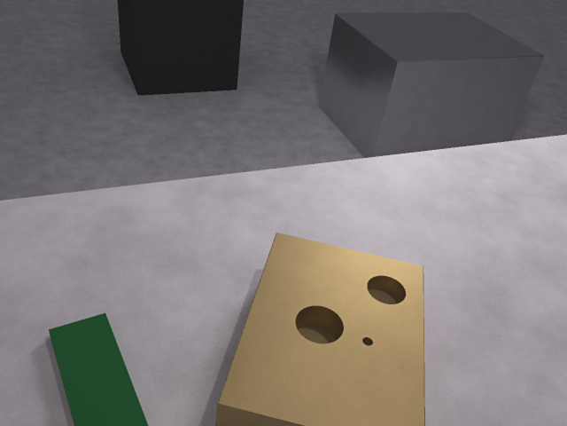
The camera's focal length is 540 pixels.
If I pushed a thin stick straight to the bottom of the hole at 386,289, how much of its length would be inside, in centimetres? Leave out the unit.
1.1
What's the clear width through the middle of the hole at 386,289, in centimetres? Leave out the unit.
2.2
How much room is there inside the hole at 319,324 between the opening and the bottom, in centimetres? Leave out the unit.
1.6
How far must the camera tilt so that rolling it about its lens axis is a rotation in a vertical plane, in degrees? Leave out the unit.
37
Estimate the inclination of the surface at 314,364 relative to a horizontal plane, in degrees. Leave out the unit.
0
